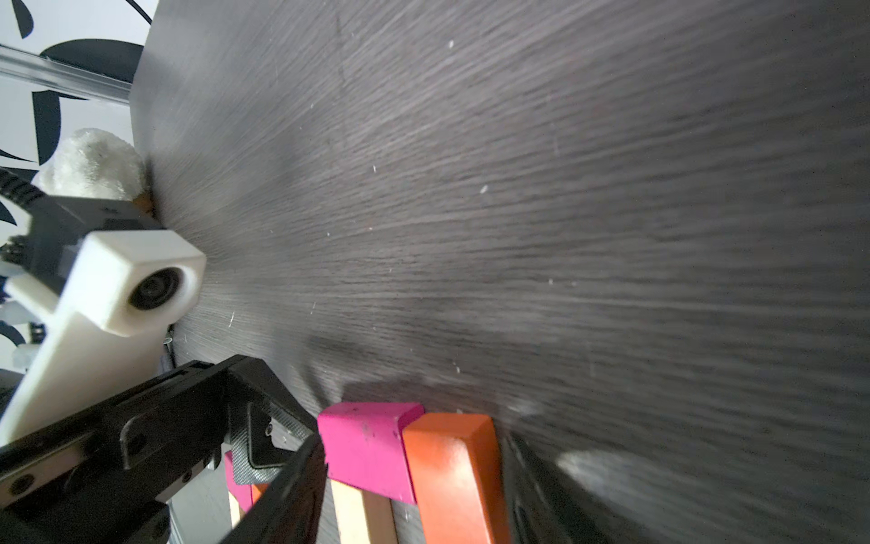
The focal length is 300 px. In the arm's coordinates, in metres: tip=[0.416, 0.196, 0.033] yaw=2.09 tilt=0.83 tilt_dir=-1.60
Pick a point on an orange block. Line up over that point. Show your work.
Orange block: at (451, 470)
Where the gripper would land: (429, 442)
Error right in the picture ≈ 0.009 m
Error up in the picture ≈ -0.005 m
Picture right, in the arm's axes = (cos(yaw), sin(yaw)) = (cos(2.09), sin(2.09)) = (-0.496, 0.868)
Picture up, in the arm's axes = (-sin(yaw), cos(yaw)) = (-0.868, -0.496)
Move = error right · picture right + error up · picture up = 0.009 · (-0.496, 0.868) + (-0.005) · (-0.868, -0.496) = (0.000, 0.010) m
New position = tip + move = (0.416, 0.196) + (0.000, 0.010) = (0.416, 0.206) m
Distance to move = √(0.000² + 0.010²) = 0.010 m
Lined up before moving (within 0.02 m)? 0.010 < 0.02, so yes
